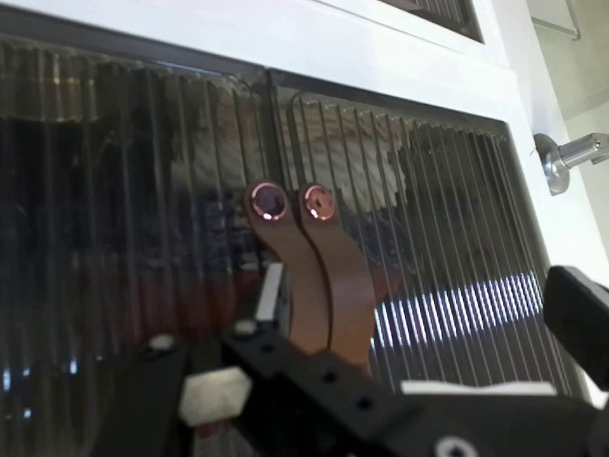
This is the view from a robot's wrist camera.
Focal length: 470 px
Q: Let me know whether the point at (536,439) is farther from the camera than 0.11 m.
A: No.
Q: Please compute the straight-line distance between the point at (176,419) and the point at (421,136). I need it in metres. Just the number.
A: 0.217
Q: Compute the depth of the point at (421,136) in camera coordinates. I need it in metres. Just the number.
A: 0.265
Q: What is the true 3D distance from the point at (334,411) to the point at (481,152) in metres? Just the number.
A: 0.248
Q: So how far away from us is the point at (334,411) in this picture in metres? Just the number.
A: 0.082
